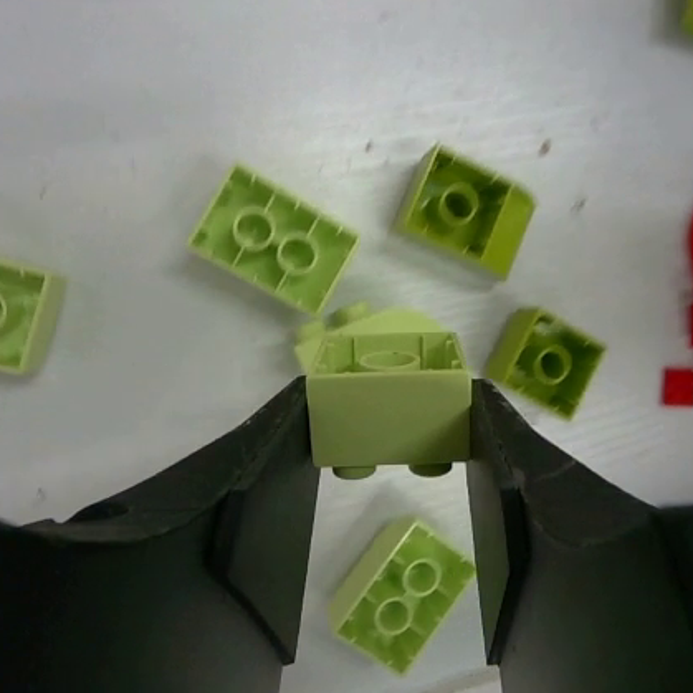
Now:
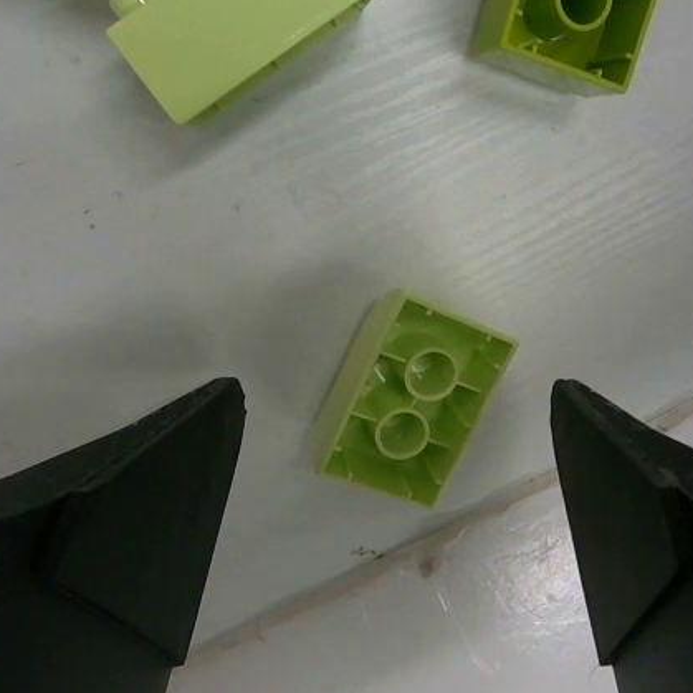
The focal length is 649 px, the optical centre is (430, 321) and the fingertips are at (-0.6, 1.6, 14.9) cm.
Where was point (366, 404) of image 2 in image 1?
[374, 590]
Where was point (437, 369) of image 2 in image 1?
[423, 576]
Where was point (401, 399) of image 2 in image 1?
[396, 591]
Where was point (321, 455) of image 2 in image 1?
[334, 622]
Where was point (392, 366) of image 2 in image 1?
[393, 567]
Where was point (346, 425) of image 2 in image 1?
[359, 602]
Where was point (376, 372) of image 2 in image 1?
[385, 569]
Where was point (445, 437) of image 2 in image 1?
[420, 625]
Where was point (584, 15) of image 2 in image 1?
[552, 374]
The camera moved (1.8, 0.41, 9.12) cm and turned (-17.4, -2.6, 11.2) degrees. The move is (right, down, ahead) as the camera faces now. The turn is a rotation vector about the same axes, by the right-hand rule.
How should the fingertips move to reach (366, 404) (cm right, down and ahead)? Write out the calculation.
In image 1: (374, 590)
Lens distortion: small
With the camera's turn undone = (374, 590) rotated by (17.4, 2.6, -11.2) degrees = (438, 382)
Disparity in x = 438 − 366 = 72 px
Pixels from centre = 438 − 430 = 8 px
Depth = (focal length × move right − pixels from centre × move ahead) / disparity = (649 × 1.8 − 8 × 9.12) / 72 = (1168.2 − 72.96) / 72 = 1095.24 / 72 = 15.2 cm
Right of the camera = (x − centre x) × depth / focal length = (366 − 430) × 15.2 / 649 = -1.5 cm
Down from the camera = (y − centre y) × depth / focal length = (404 − 321) × 15.2 / 649 = 1.9 cm
From the fingertips = (right, down, depth) − fingertips = (-1.5, 1.9, 15.2) − (-0.6, 1.6, 14.9) = (-0.9, 0.3, 0.3) cm
If I closed now, would that point be between the fingertips? yes
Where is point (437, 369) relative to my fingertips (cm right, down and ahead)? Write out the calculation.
In image 1: (423, 576)
Lens distortion: small
With the camera's turn undone = (423, 576) rotated by (17.4, 2.6, -11.2) degrees = (480, 362)
Disparity in x = 480 − 437 = 43 px
Pixels from centre = 480 − 430 = 50 px
Depth = (focal length × move right − pixels from centre × move ahead) / disparity = (649 × 1.8 − 50 × 9.12) / 43 = (1168.2 − 456) / 43 = 712.2 / 43 = 16.6 cm
Right of the camera = (x − centre x) × depth / focal length = (437 − 430) × 16.6 / 649 = 0.2 cm
Down from the camera = (y − centre y) × depth / focal length = (369 − 321) × 16.6 / 649 = 1.2 cm
From the fingertips = (right, down, depth) − fingertips = (0.2, 1.2, 16.6) − (-0.6, 1.6, 14.9) = (0.8, -0.4, 1.7) cm
If I closed now, would that point be between the fingertips? maybe
